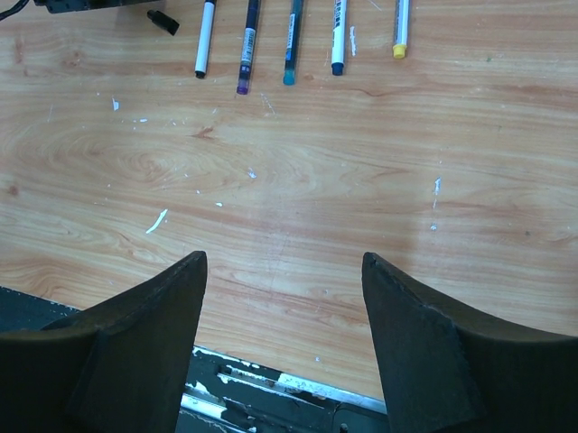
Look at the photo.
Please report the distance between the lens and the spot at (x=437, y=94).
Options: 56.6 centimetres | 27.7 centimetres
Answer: 27.7 centimetres
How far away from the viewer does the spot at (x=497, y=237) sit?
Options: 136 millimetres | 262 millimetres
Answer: 262 millimetres
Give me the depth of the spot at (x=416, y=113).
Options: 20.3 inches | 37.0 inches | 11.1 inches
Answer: 11.1 inches
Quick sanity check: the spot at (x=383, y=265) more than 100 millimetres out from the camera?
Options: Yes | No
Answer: Yes
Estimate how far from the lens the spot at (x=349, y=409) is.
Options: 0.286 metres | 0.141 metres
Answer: 0.286 metres
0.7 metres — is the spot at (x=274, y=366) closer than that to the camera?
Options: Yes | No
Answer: Yes
